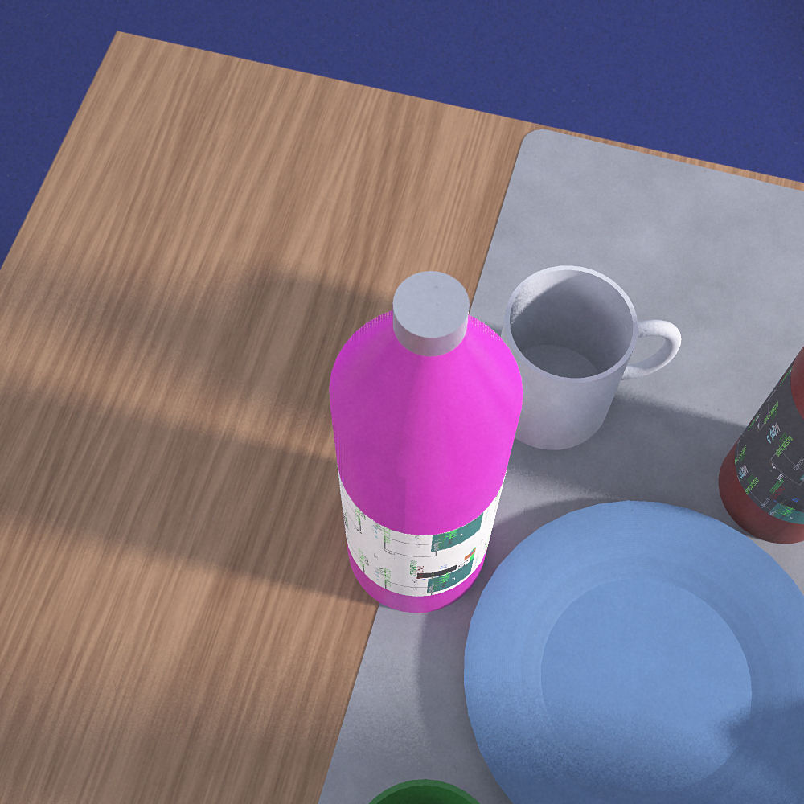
- The mug located at (x=572, y=344) is how far from the camera?
- about 77.9 centimetres
- Depth reading at the plate located at (x=639, y=663)?
- about 69.6 centimetres
- I need the actual distance from the mug located at (x=572, y=344) to the plate located at (x=639, y=663), not the on-screen one.
- about 21.7 centimetres
- how far past the point at (x=424, y=363) is the point at (x=125, y=668), depth-wise
- about 23.7 centimetres
- From where this photo was taken, how far away is the bottle located at (x=422, y=443)?
- about 48.9 centimetres
- If I'm looking through this camera, how far away is the point at (x=502, y=523)?
- about 73.8 centimetres
- What distance separates the point at (x=438, y=453) from the camera?
- about 49.2 centimetres
